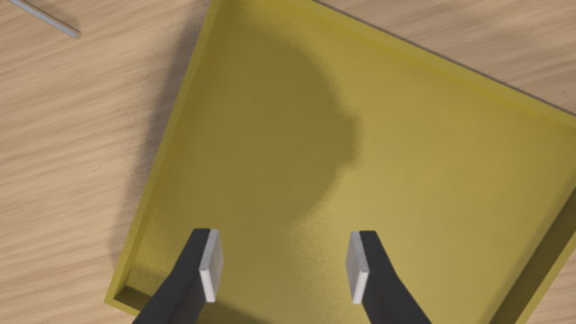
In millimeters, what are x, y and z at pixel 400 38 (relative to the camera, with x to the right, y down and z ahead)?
(56, -61, 145)

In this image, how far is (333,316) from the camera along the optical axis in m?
0.167

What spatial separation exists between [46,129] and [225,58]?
4.39 inches

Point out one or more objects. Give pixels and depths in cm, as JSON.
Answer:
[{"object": "tray", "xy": [341, 157], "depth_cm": 15.3}, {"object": "hex key", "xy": [46, 18], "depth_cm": 15.3}]

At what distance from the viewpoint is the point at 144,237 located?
169 millimetres

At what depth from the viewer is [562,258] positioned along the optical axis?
14.2 centimetres

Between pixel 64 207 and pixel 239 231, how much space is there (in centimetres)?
10.6

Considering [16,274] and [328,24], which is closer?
[328,24]

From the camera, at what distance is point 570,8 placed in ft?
0.453

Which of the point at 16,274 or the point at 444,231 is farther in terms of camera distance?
the point at 16,274

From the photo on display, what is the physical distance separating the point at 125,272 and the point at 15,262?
0.255 feet

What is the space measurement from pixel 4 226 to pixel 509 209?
11.32 inches

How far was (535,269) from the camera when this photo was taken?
0.494 feet

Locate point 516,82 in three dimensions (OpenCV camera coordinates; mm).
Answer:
(112, -39, 145)

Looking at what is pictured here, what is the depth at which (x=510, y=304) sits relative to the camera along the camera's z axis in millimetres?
156

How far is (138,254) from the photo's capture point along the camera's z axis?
17.0 cm

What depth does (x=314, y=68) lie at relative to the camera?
0.484ft
